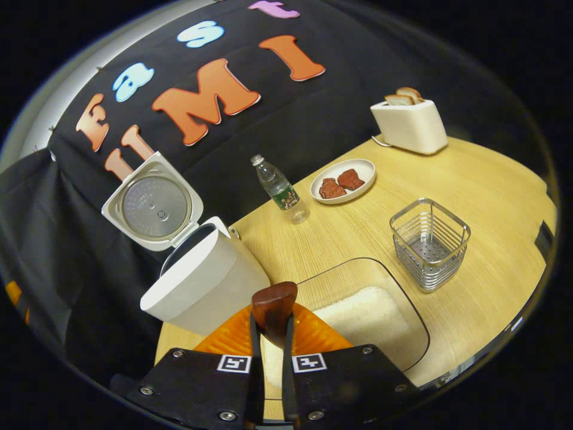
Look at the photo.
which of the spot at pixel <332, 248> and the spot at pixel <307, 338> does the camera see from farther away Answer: the spot at pixel <332, 248>
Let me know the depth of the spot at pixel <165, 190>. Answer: around 42.7 centimeters
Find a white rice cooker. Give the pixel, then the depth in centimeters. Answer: <209, 283>, 25.2 centimeters
